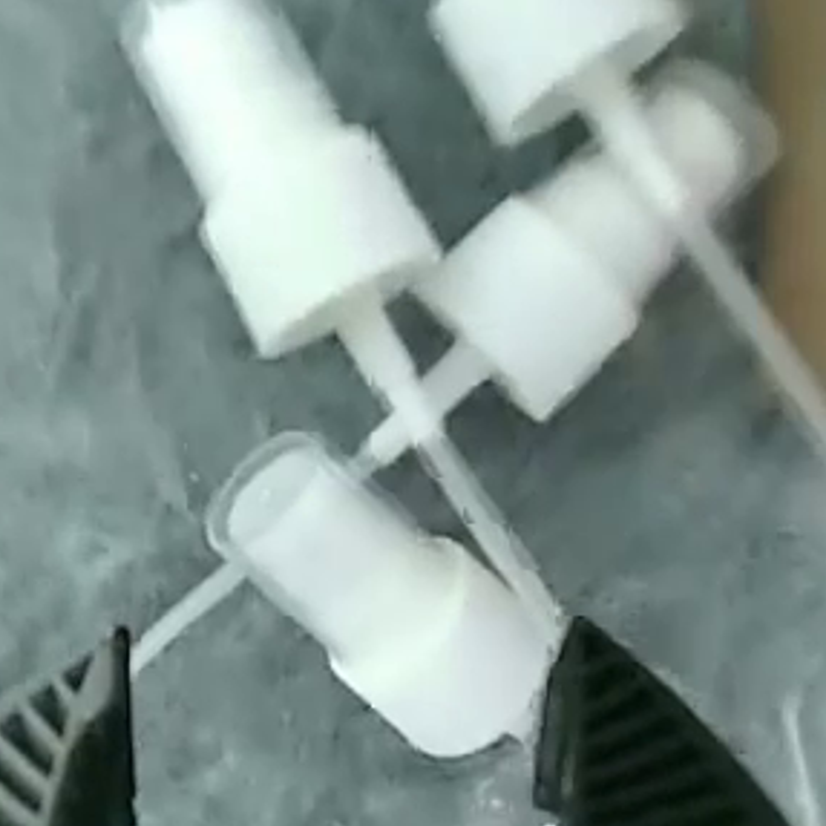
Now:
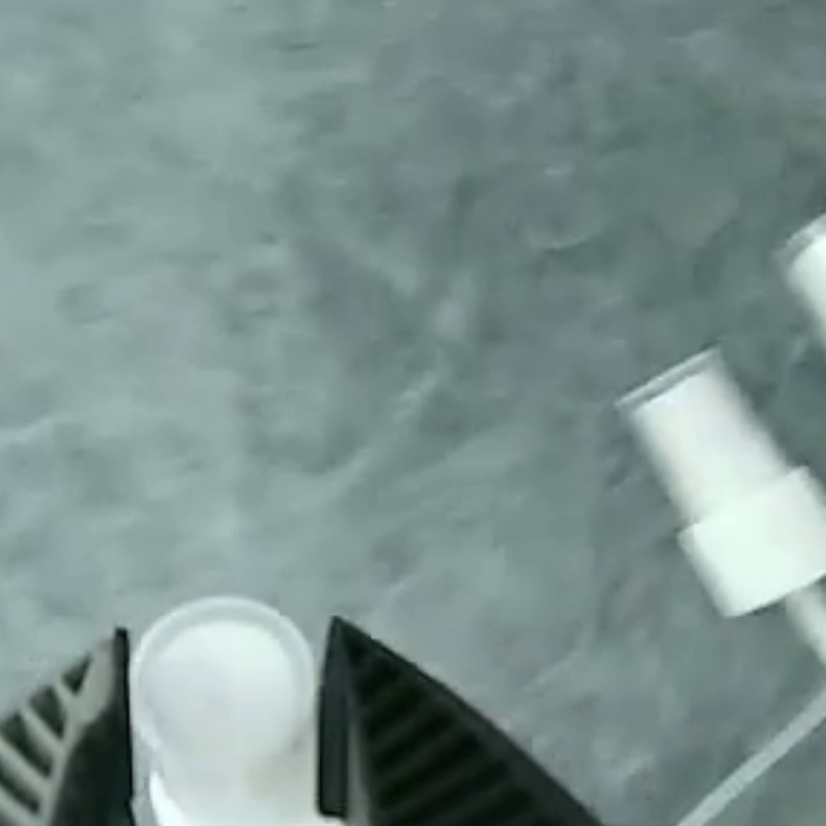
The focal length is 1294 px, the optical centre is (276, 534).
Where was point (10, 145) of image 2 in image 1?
out of view
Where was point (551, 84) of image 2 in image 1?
out of view
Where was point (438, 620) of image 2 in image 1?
out of view
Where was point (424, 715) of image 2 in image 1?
on the gripper
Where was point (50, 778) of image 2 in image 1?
on the gripper
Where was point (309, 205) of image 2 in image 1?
out of view
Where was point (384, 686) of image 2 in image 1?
on the gripper
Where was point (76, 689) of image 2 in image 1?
on the gripper
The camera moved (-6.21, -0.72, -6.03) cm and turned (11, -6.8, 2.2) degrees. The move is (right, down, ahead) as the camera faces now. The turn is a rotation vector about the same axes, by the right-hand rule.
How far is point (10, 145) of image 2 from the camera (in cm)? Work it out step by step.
Match in image 1: out of view, so can't triangulate
Depth ≈ 24.7 cm
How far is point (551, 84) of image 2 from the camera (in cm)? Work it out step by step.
Match in image 1: out of view, so can't triangulate
Depth ≈ 23.6 cm
